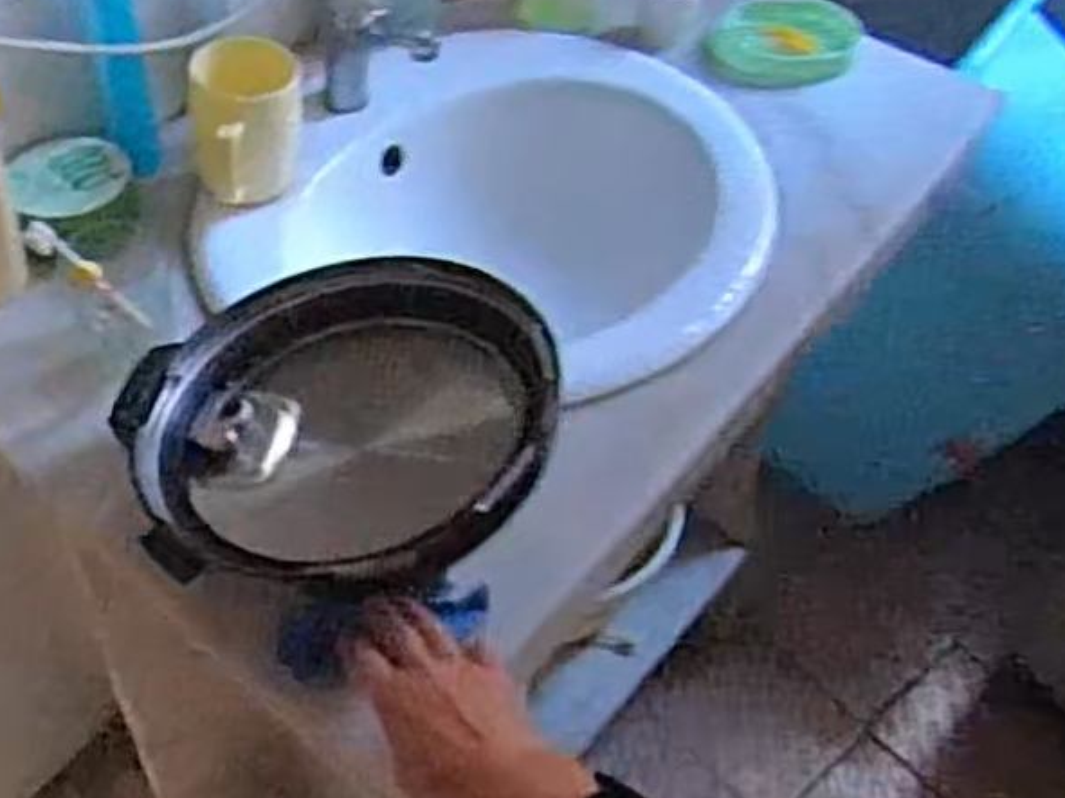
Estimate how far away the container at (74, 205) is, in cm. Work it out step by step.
Endpoints: (12, 197), (141, 197)
Physical span ≈ 10.0 cm
Apparent span = 141 - 12 = 129 px
Focal length ≈ 1200 px
Distance = focal length * physical span / apparent span = 1200 * 10.0 / 129 = 93.0 cm
